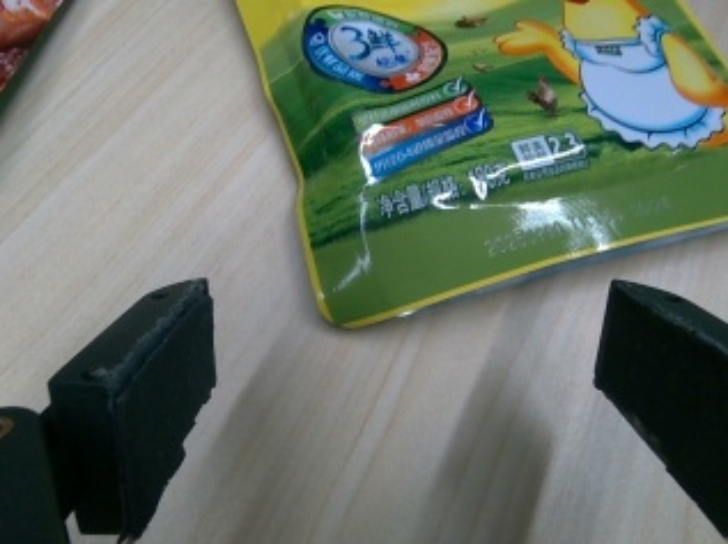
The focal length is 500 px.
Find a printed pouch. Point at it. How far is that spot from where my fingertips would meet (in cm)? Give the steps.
Where the fingertips would meet: at (405, 308), depth ≈ 11.4 cm
Printed pouch: at (527, 134), depth ≈ 13.0 cm
Forward = object depth − fingertip depth = 13.0 − 11.4 = 1.6 cm
Right of the fingertips ≈ 3.3 cm
Down from the fingertips ≈ -4.5 cm
Distance = √(forward² + right² + down²) = √(1.6² + 3.3² + (-4.5)²) = 5.8 cm
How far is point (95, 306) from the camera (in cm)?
12.3
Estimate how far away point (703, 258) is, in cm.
14.0
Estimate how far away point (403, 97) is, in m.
0.14
